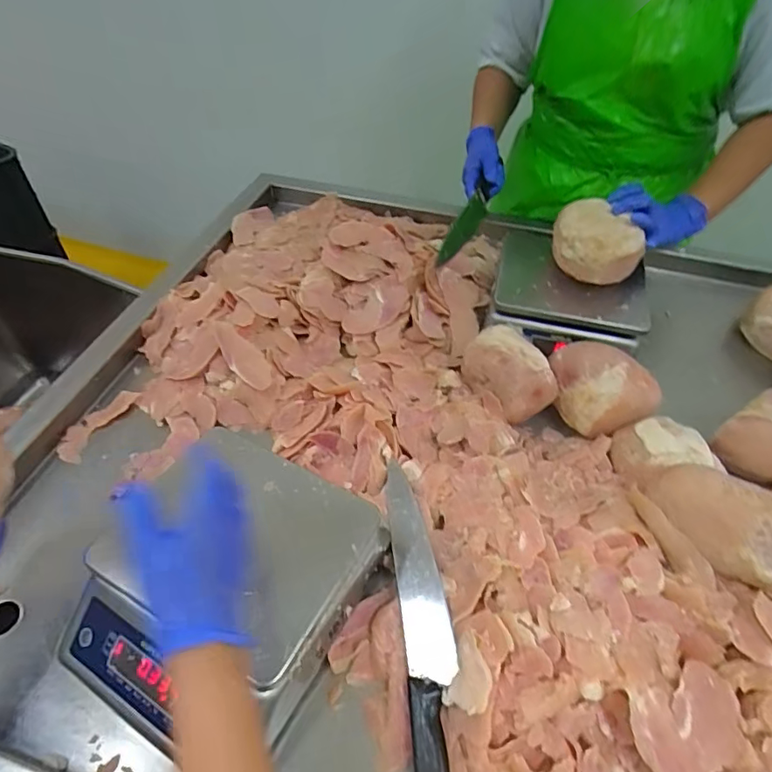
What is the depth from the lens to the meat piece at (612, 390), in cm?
70.0
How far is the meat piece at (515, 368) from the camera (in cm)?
70.9
